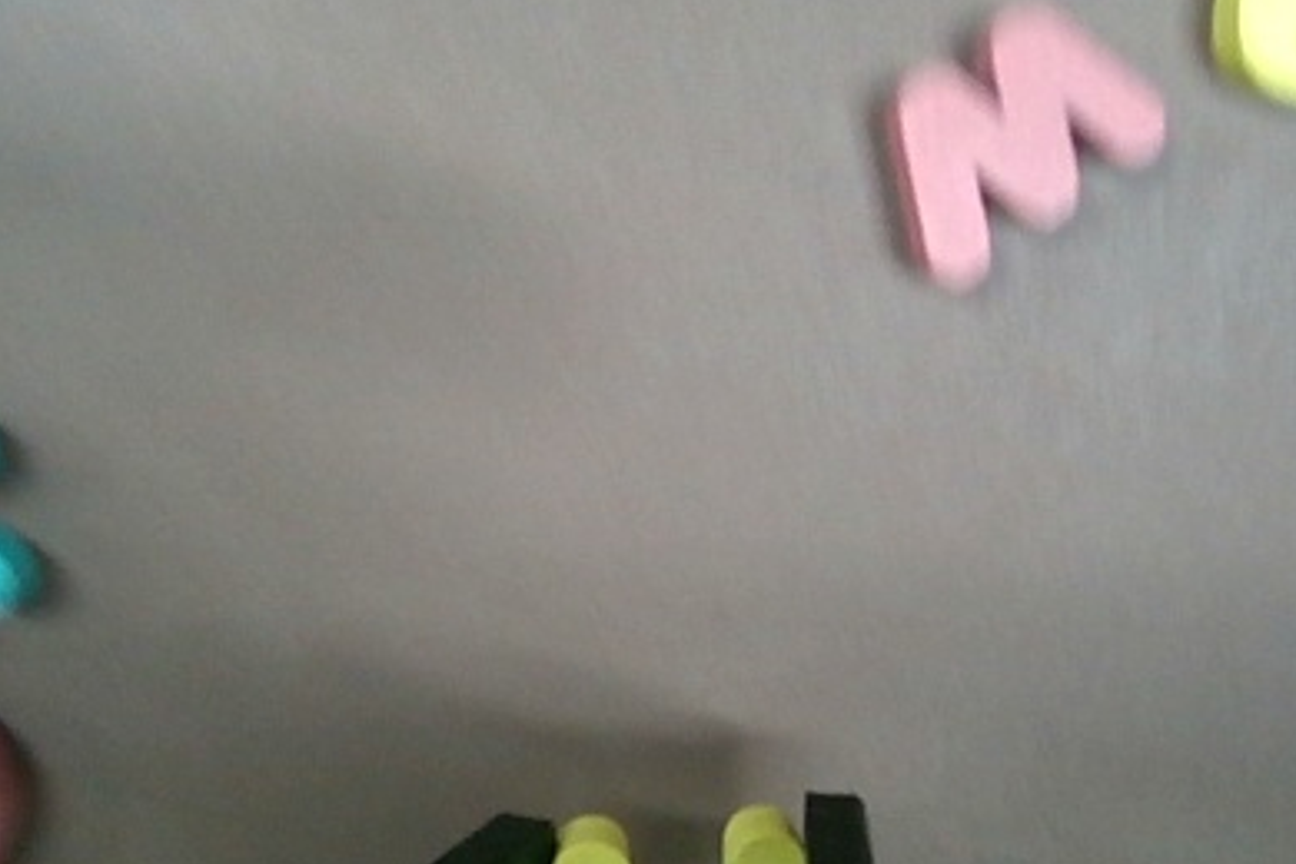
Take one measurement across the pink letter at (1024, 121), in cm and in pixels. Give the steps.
True span: about 3.3 cm
Opposite edges: (905, 205), (1117, 57)
Span in pixels = sqrt((1117 - 905)^2 + (205 - 57)^2) = 259 px
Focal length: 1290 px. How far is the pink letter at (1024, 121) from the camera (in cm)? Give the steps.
Distance = focal length * true span / span in pixels = 1290 * 3.3 / 259 = 16.4 cm
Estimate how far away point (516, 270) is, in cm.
16.2
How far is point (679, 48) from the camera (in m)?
0.161
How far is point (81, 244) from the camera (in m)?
0.155
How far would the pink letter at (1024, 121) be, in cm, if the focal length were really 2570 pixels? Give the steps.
Distance = focal length * true span / span in pixels = 2570 * 3.3 / 259 = 32.7 cm
